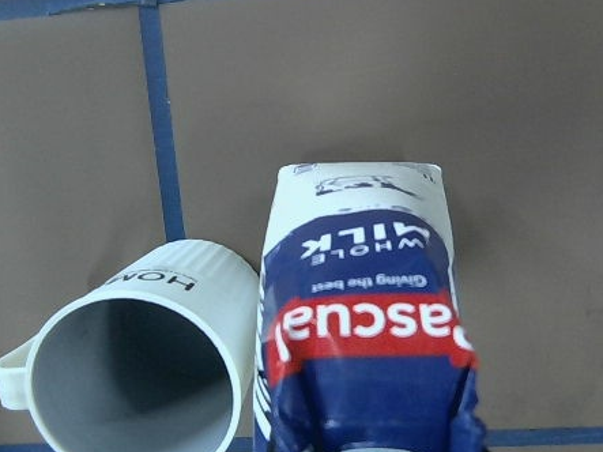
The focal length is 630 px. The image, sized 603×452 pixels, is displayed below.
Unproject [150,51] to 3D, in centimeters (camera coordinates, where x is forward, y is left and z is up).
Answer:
(30.9, 7.3, 8.5)

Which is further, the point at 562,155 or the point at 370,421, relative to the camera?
the point at 562,155

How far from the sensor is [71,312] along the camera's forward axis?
0.24 meters

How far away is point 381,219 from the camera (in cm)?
18.3

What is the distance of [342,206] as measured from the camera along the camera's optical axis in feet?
0.64

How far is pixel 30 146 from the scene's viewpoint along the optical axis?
0.33m

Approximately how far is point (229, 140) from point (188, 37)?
0.05 meters

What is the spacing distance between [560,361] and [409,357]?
8.20 inches

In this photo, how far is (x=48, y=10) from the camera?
1.018 ft

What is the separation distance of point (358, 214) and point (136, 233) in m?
0.18

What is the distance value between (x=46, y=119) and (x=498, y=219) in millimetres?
232

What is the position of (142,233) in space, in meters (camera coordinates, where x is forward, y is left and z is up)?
(0.331, 0.083, -0.004)

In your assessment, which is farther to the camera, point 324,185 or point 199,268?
point 199,268

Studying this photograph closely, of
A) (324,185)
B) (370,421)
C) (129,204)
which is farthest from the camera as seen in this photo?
(129,204)

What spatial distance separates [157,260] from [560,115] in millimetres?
199

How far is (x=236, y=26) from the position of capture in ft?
0.99

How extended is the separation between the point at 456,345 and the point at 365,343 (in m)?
0.02

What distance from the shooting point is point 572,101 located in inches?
11.41

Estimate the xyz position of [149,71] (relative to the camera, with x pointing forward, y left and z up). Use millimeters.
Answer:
(312, 75, 76)

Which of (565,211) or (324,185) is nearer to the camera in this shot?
(324,185)

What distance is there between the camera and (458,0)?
0.29m

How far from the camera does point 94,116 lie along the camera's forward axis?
1.050 feet

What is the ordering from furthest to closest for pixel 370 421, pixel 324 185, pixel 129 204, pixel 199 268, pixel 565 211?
1. pixel 129 204
2. pixel 565 211
3. pixel 199 268
4. pixel 324 185
5. pixel 370 421
